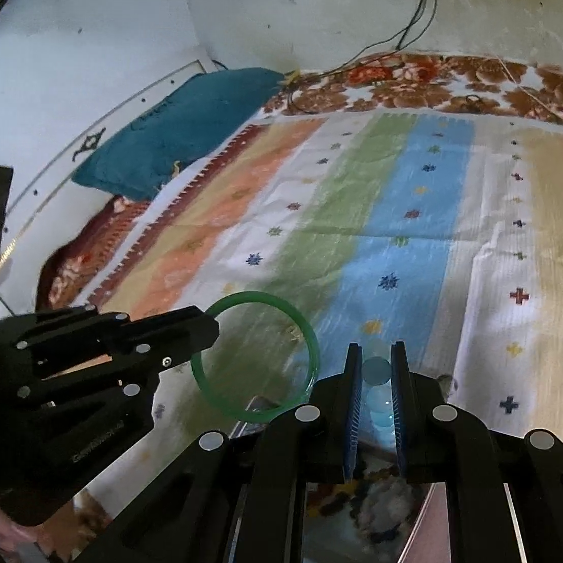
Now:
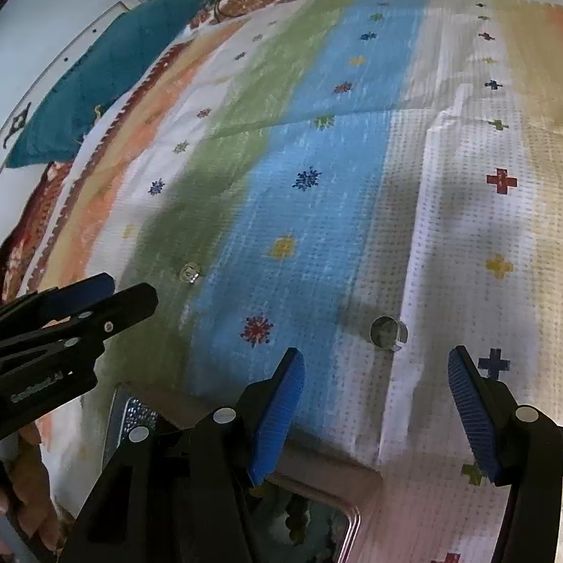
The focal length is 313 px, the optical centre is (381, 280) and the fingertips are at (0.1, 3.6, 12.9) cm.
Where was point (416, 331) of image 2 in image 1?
[462, 385]
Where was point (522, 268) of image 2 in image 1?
[528, 351]
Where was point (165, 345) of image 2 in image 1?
[267, 381]
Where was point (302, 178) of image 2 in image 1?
[385, 280]
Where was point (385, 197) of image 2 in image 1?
[444, 302]
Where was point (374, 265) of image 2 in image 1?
[436, 345]
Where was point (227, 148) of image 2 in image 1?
[320, 244]
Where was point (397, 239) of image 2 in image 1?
[452, 330]
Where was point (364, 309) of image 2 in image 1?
[429, 370]
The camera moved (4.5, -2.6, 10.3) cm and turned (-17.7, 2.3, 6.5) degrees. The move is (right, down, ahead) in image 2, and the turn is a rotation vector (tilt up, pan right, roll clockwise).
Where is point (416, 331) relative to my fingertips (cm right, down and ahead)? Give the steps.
In image 1: (462, 385)
Lens distortion: too large to triangulate
Depth by eye ≈ 16.7 cm
Right of the camera = (x − centre x) × depth ÷ focal length = (416 − 381) × 16.7 ÷ 313 = 1.9 cm
Down from the camera = (y − centre y) × depth ÷ focal length = (331 − 280) × 16.7 ÷ 313 = 2.7 cm
Offset = (right, down, depth) − fingertips = (1.9, 2.7, 16.7) − (0.1, 3.6, 12.9) = (1.8, -0.9, 3.8) cm
Between the fingers? no
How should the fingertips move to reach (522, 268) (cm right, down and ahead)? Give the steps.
In image 1: (528, 351)
Lens distortion: too large to triangulate
Depth by eye ≈ 16.8 cm
Right of the camera ≈ 8.2 cm
Down from the camera ≈ -0.7 cm
Offset = (right, down, depth) − fingertips = (8.2, -0.7, 16.8) − (0.1, 3.6, 12.9) = (8.1, -4.3, 3.9) cm
Between the fingers? no
